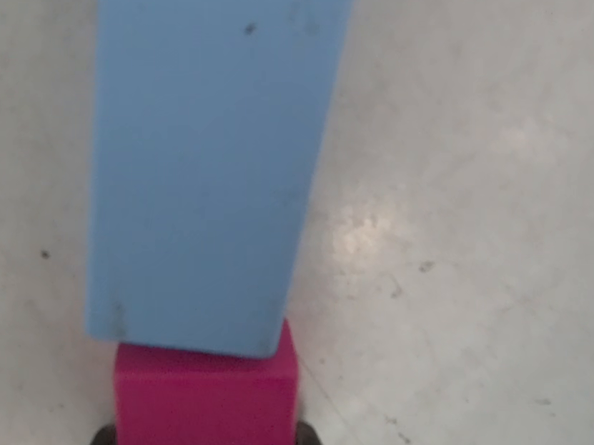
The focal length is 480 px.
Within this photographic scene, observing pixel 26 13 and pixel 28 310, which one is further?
pixel 28 310

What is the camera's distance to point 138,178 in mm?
58

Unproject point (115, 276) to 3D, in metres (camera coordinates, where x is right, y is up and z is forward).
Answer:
(-0.025, -0.007, 0.063)

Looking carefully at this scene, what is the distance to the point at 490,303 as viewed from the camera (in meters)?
0.096

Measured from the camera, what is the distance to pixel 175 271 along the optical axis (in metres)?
0.064

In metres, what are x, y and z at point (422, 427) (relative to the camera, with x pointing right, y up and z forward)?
(0.024, -0.038, 0.107)

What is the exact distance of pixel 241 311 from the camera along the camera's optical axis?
0.068 m

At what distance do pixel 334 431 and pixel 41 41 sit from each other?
0.087 m

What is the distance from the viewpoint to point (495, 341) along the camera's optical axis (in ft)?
0.327

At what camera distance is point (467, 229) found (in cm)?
8.8

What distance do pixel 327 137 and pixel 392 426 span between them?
5.9 centimetres

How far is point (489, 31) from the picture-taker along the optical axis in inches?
2.92

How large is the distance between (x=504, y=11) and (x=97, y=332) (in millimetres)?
73

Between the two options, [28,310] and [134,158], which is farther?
[28,310]

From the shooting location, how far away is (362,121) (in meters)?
0.077

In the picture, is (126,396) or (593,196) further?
(593,196)

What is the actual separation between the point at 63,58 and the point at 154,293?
0.034m

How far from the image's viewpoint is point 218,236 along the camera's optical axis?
63 millimetres

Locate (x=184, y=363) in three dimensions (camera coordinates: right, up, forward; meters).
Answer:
(-0.017, -0.019, 0.071)

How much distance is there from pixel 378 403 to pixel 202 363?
45 mm

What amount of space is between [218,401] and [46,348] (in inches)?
1.43
